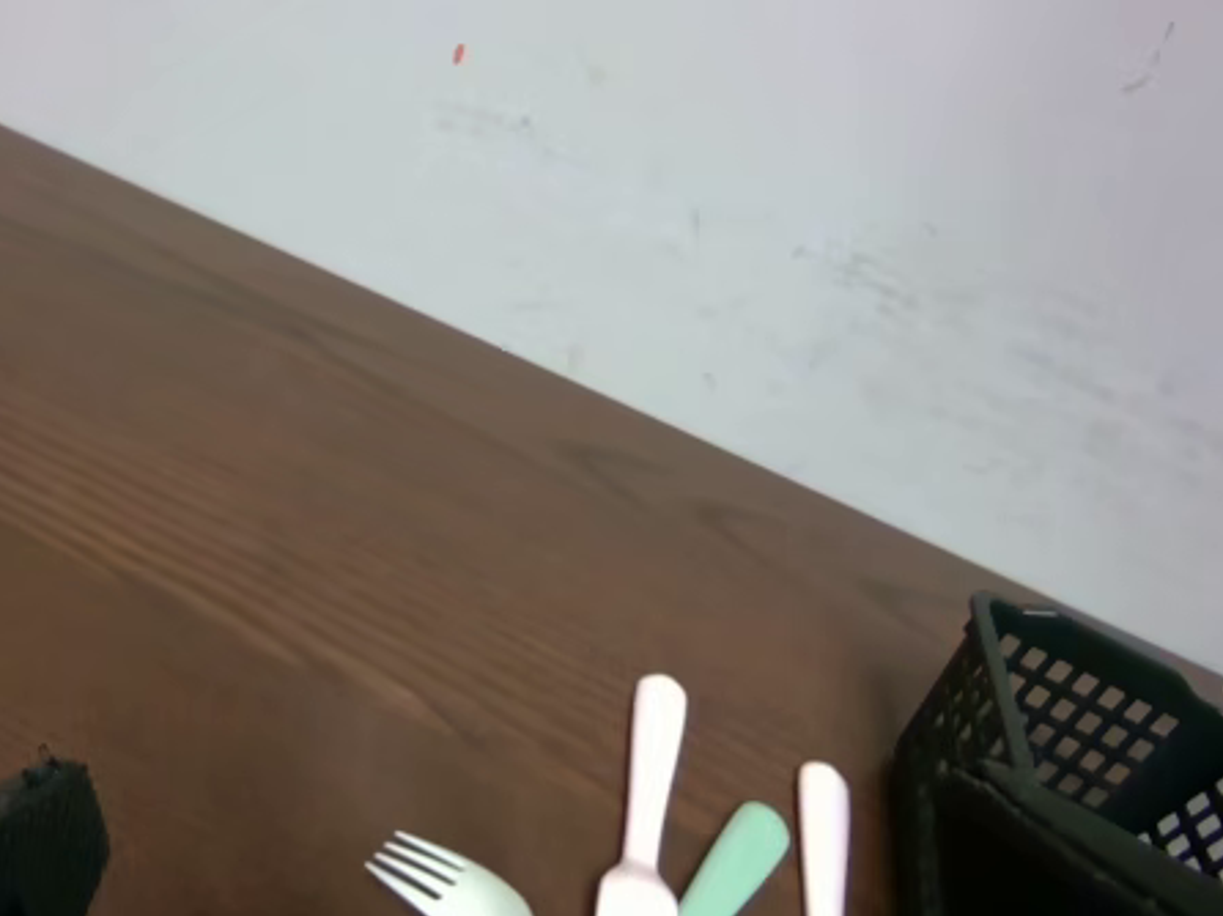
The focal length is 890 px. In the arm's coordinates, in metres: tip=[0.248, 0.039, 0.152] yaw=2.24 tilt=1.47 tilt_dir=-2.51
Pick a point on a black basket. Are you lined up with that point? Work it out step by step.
Black basket: at (1054, 703)
Where the gripper would land if lowered vertically: below the picture
Error right in the picture: about 0.286 m
Error up in the picture: about 0.211 m
Picture right, in the arm's axes = (cos(yaw), sin(yaw)) = (cos(2.24), sin(2.24)) = (-0.620, 0.784)
Picture up, in the arm's axes = (-sin(yaw), cos(yaw)) = (-0.784, -0.620)
Move = error right * picture right + error up * picture up = 0.286 * (-0.620, 0.784) + 0.211 * (-0.784, -0.620) = (-0.343, 0.093) m
Goal = tip + move = (0.248, 0.039) + (-0.343, 0.093) = (-0.095, 0.132) m
Distance to move = sqrt((-0.343)^2 + 0.093^2) = 0.355 m
Lined up (within 0.02 m)? 0.355 >= 0.02, so no
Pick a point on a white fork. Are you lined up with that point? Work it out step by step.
White fork: at (640, 906)
Where the gripper would land if lowered vertically: below the picture
Error right in the picture: about 0.113 m
Error up in the picture: about 0.119 m
Picture right, in the arm's axes = (cos(yaw), sin(yaw)) = (cos(2.24), sin(2.24)) = (-0.620, 0.784)
Picture up, in the arm's axes = (-sin(yaw), cos(yaw)) = (-0.784, -0.620)
Move = error right * picture right + error up * picture up = 0.113 * (-0.620, 0.784) + 0.119 * (-0.784, -0.620) = (-0.163, 0.015) m
Goal = tip + move = (0.248, 0.039) + (-0.163, 0.015) = (0.085, 0.054) m
Distance to move = sqrt((-0.163)^2 + 0.015^2) = 0.164 m
Lined up (within 0.02 m)? 0.164 >= 0.02, so no
